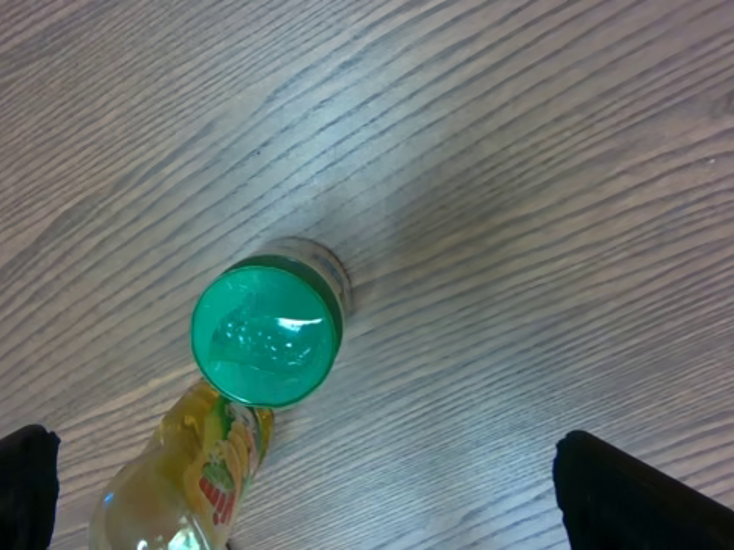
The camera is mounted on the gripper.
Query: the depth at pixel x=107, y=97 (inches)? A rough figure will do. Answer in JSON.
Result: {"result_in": 11}
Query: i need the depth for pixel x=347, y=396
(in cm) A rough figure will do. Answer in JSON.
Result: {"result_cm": 30}
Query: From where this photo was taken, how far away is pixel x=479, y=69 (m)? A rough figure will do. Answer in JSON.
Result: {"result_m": 0.26}
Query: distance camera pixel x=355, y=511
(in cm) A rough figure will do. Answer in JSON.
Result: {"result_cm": 32}
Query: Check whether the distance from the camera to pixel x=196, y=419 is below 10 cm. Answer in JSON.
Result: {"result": false}
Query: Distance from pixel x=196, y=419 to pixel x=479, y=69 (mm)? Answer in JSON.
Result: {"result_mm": 232}
